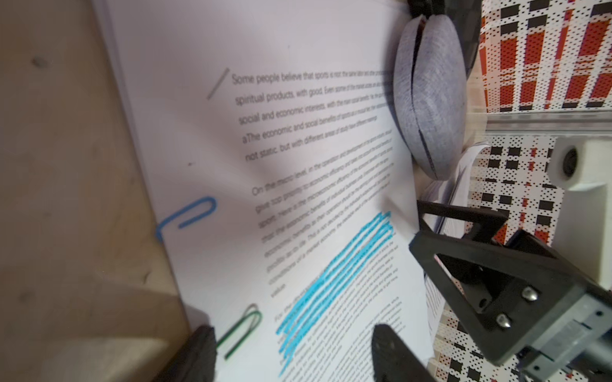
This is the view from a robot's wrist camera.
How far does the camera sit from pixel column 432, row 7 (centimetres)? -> 18.5 cm
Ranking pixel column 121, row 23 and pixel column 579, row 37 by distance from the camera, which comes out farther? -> pixel column 579, row 37
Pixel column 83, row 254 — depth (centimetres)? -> 6.4 cm
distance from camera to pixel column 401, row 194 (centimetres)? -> 23.1 cm
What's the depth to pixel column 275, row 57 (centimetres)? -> 10.4 cm
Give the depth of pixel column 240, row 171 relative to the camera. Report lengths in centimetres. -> 9.9 cm
